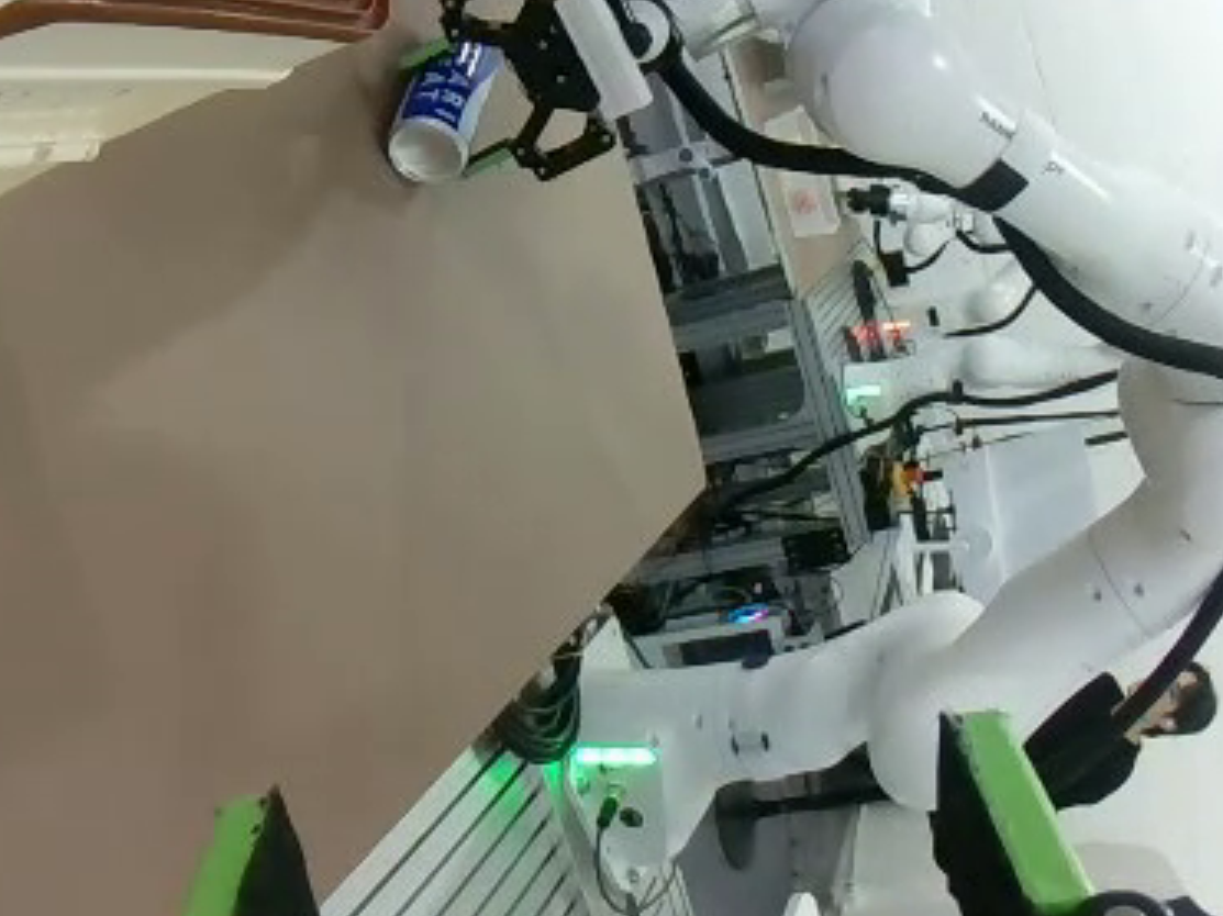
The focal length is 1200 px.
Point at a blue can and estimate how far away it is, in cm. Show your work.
Pixel: (446, 93)
Opposite edges: (418, 178), (464, 44)
Size in the image = sqrt((464 - 418)^2 + (178 - 44)^2) = 142 px
Real size: about 9.4 cm
Depth = focal length * real size / size in the image = 1200 * 9.4 / 142 = 79.4 cm
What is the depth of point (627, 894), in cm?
110.3
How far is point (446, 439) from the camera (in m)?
0.741
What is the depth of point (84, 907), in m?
0.408
